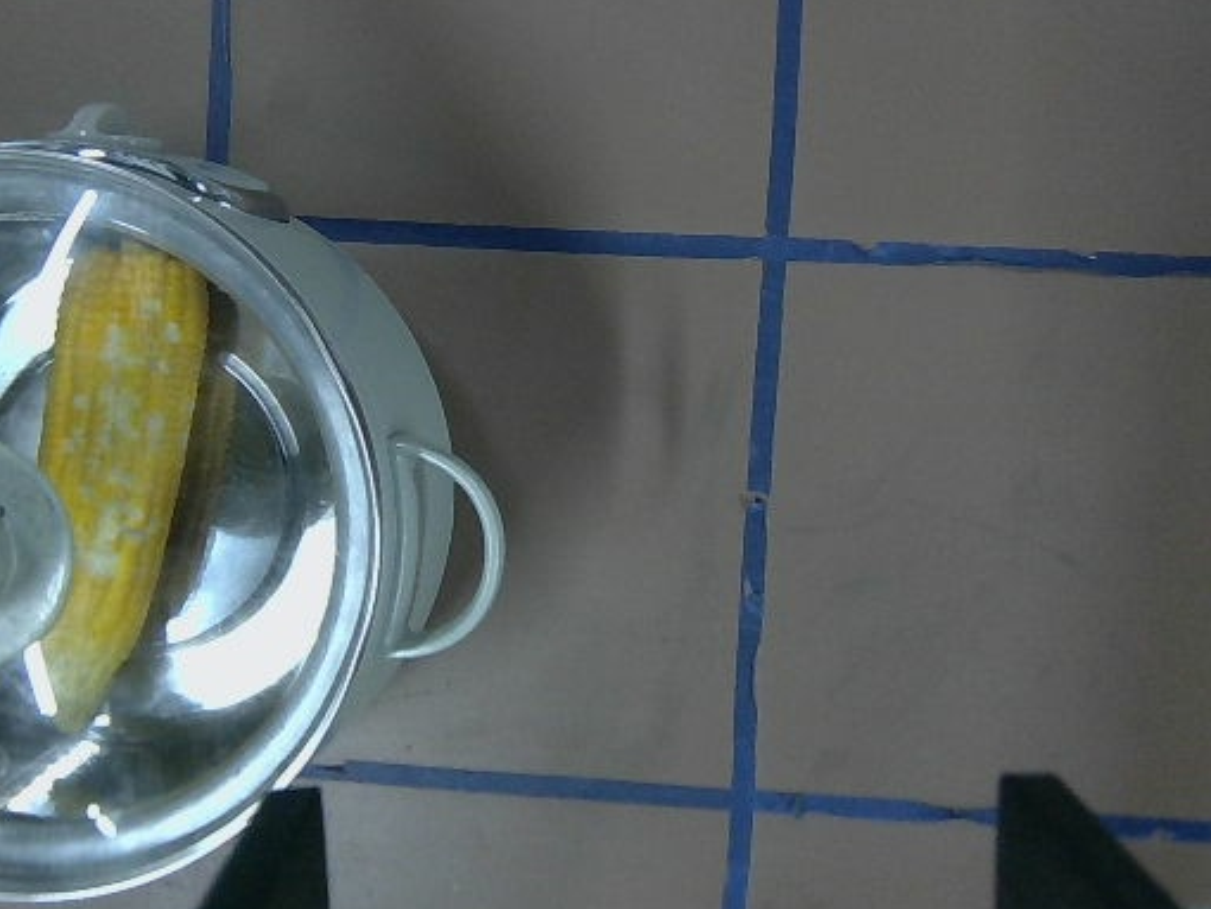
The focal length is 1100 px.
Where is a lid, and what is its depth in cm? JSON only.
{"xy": [89, 468], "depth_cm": 38.7}
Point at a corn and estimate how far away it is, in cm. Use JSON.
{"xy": [131, 326], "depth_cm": 38.6}
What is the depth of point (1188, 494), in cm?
45.6
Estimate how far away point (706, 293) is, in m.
0.465
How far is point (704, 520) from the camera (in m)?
0.470
